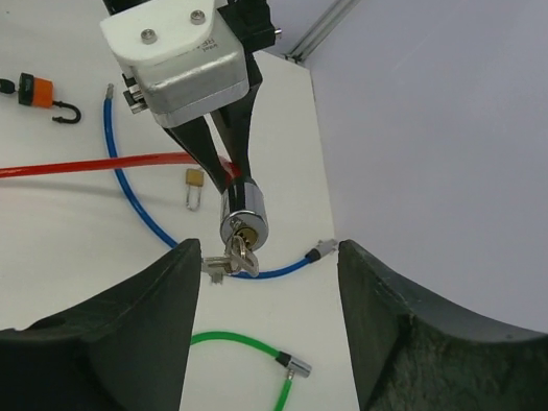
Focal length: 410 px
Roughly how far is the spot at (89,295) from the spot at (357,295) in the actual scene?
Answer:
~51.3 centimetres
please estimate depth for the spot at (89,295)
Answer:
Depth: 54.2 centimetres.
For my depth test, please say which of the spot at (357,295) and the spot at (442,329) is the farther object.
Answer:
I'd go with the spot at (357,295).
